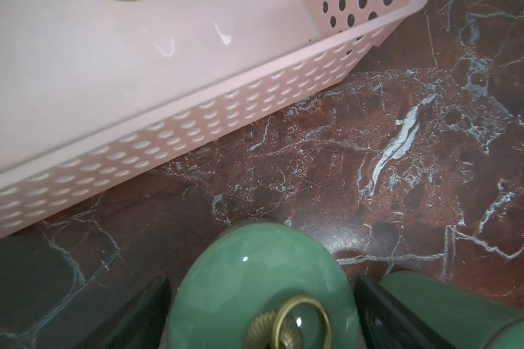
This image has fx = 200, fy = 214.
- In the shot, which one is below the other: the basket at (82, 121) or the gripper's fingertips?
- the gripper's fingertips
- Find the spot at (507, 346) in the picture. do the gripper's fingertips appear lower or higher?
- higher
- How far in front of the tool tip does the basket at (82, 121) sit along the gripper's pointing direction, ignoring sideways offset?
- 10.2 centimetres
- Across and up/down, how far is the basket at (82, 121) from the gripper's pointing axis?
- 15.0 centimetres to the left, 5.1 centimetres up
